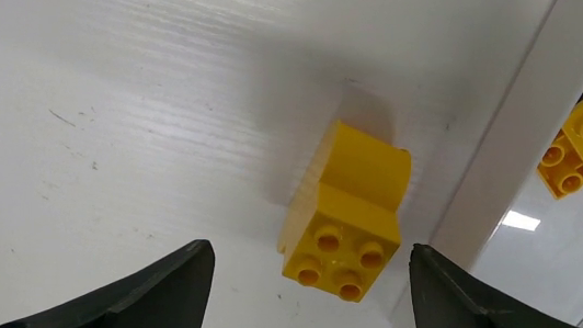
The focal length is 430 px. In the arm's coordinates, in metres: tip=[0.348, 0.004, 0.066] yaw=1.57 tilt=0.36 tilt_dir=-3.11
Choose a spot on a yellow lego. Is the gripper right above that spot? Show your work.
Yellow lego: at (345, 228)
Spot straight below the gripper: (305, 251)
Gap right in the picture ≈ 0.013 m
Gap up in the picture ≈ 0.009 m
Picture right, in the arm's axes = (cos(yaw), sin(yaw)) = (cos(1.57), sin(1.57)) = (0.001, 1.000)
Picture up, in the arm's axes = (-sin(yaw), cos(yaw)) = (-1.000, 0.001)
Move = gap right · picture right + gap up · picture up = 0.013 · (0.001, 1.000) + 0.009 · (-1.000, 0.001) = (-0.009, 0.013) m
Goal = tip + move = (0.348, 0.004) + (-0.009, 0.013) = (0.339, 0.017) m
Length of the move = √((-0.009)² + 0.013²) = 0.016 m
Lined up (within 0.02 m)? 0.016 < 0.02, so yes
